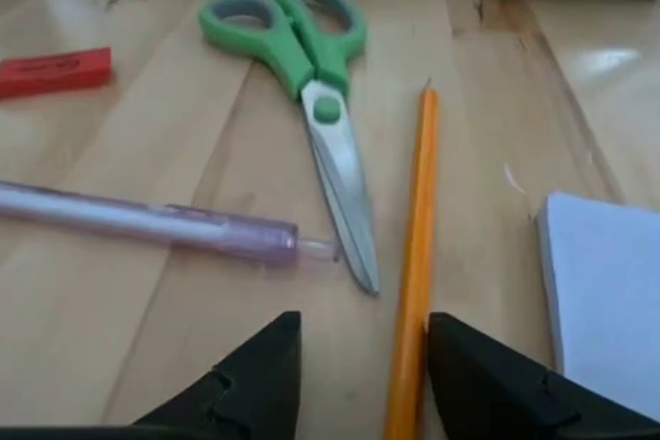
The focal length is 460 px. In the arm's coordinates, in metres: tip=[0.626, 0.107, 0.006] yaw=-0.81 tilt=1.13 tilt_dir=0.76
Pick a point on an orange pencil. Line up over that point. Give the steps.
Orange pencil: at (414, 234)
Where the gripper would land: (369, 343)
Gap right in the picture ≈ 0.015 m
Gap up in the picture ≈ 0.034 m
Picture right, in the arm's axes = (cos(yaw), sin(yaw)) = (cos(-0.81), sin(-0.81)) = (0.689, -0.724)
Picture up, in the arm's axes = (-sin(yaw), cos(yaw)) = (0.724, 0.689)
Move = gap right · picture right + gap up · picture up = 0.015 · (0.689, -0.724) + 0.034 · (0.724, 0.689) = (0.035, 0.013) m
New position = tip + move = (0.626, 0.107) + (0.035, 0.013) = (0.661, 0.120) m
Length of the move = √(0.035² + 0.013²) = 0.037 m
Lined up to begin with (within 0.02 m)? 0.037 ≥ 0.02, so no
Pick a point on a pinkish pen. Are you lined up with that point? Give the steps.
Pinkish pen: at (90, 211)
Where the gripper would land: (369, 343)
Gap right in the picture ≈ -0.082 m
Gap up in the picture ≈ 0.042 m
Picture right, in the arm's axes = (cos(yaw), sin(yaw)) = (cos(-0.81), sin(-0.81)) = (0.689, -0.724)
Picture up, in the arm's axes = (-sin(yaw), cos(yaw)) = (0.724, 0.689)
Move = gap right · picture right + gap up · picture up = -0.082 · (0.689, -0.724) + 0.042 · (0.724, 0.689) = (-0.026, 0.088) m
New position = tip + move = (0.626, 0.107) + (-0.026, 0.088) = (0.600, 0.195) m
Length of the move = √((-0.026)² + 0.088²) = 0.092 m
Lined up (within 0.02 m)? 0.092 ≥ 0.02, so no
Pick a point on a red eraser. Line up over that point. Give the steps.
Red eraser: at (50, 71)
Where the gripper would land: (369, 343)
Gap right in the picture ≈ -0.126 m
Gap up in the picture ≈ 0.126 m
Picture right, in the arm's axes = (cos(yaw), sin(yaw)) = (cos(-0.81), sin(-0.81)) = (0.689, -0.724)
Picture up, in the arm's axes = (-sin(yaw), cos(yaw)) = (0.724, 0.689)
Move = gap right · picture right + gap up · picture up = -0.126 · (0.689, -0.724) + 0.126 · (0.724, 0.689) = (0.004, 0.178) m
New position = tip + move = (0.626, 0.107) + (0.004, 0.178) = (0.630, 0.285) m
Length of the move = √(0.004² + 0.178²) = 0.178 m
Lined up to begin with (within 0.02 m)? 0.178 ≥ 0.02, so no
